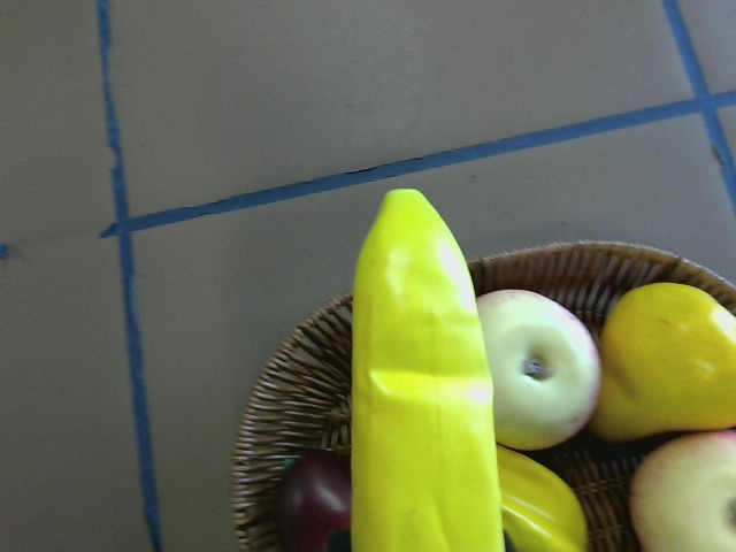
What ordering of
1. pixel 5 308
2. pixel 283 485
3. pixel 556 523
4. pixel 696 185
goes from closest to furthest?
pixel 556 523 < pixel 283 485 < pixel 696 185 < pixel 5 308

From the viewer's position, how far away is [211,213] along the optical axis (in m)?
0.369

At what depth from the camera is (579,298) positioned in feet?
1.029

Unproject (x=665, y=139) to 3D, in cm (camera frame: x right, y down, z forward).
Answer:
(19.4, -8.8, 34.8)

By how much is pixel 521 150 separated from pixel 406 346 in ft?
0.900

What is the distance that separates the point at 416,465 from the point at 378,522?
1.4cm

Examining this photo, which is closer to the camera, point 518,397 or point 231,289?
point 518,397

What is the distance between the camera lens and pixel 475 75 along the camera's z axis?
36.8cm

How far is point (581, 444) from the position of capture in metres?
0.301

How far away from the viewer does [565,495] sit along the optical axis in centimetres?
26.1

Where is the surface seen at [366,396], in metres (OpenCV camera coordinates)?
(-0.001, 0.027, 0.118)

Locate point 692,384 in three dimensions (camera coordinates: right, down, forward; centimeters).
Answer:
(14.9, 5.1, 24.5)

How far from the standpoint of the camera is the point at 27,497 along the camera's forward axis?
34.7cm

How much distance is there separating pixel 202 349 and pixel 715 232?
1.108 feet

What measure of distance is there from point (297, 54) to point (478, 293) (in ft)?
0.721

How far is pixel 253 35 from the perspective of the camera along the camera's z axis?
0.391 m

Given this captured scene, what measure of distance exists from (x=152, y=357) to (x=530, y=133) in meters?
0.294

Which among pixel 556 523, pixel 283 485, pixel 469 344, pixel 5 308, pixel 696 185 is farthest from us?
pixel 5 308

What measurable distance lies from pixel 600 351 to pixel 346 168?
19.8 centimetres

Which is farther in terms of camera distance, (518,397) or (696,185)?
(696,185)

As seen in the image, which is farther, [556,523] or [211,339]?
[211,339]

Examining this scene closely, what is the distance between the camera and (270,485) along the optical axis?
0.301m

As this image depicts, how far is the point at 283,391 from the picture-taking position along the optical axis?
1.001 ft
